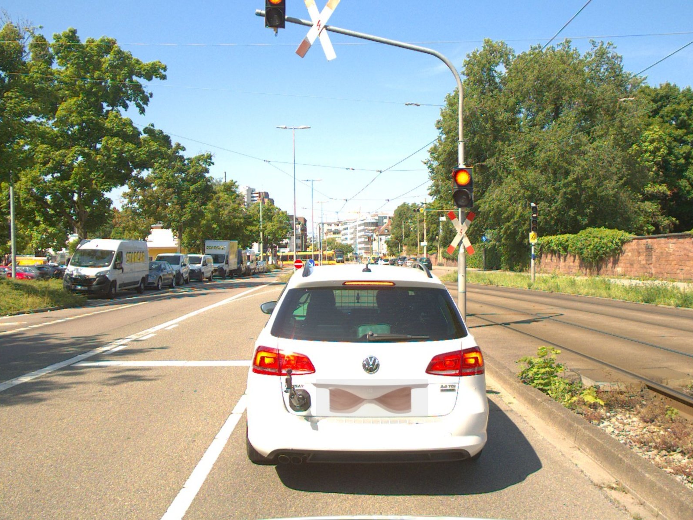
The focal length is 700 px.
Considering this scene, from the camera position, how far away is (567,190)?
1979 inches

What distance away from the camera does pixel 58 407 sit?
7.23m

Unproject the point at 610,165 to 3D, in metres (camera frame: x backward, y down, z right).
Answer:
(-54.92, -7.09, 20.83)

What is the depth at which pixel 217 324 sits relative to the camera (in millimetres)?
16165

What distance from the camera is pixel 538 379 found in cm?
766

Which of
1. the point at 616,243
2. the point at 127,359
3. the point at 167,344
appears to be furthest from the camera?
the point at 616,243

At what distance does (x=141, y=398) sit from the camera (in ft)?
25.0

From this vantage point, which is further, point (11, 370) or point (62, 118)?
point (62, 118)

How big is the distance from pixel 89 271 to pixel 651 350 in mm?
24939

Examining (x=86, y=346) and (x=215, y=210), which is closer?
(x=86, y=346)

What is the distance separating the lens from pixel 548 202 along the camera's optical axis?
50.8 m

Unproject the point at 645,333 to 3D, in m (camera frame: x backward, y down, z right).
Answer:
(-12.09, 1.22, 5.18)

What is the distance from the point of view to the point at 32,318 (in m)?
19.8

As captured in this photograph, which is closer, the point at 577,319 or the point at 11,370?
the point at 11,370

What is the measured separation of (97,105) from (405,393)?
1317 inches

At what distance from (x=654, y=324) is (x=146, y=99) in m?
28.0

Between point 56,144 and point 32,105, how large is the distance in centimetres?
892

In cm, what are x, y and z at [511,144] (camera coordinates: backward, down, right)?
(-5575, -877, 1317)

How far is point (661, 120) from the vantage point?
79.5 metres

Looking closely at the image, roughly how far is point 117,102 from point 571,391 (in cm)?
3208

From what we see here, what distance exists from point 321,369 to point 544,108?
2060 inches

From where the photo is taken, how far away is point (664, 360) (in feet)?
29.6

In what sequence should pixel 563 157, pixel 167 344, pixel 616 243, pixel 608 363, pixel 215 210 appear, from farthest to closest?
pixel 215 210 → pixel 563 157 → pixel 616 243 → pixel 167 344 → pixel 608 363
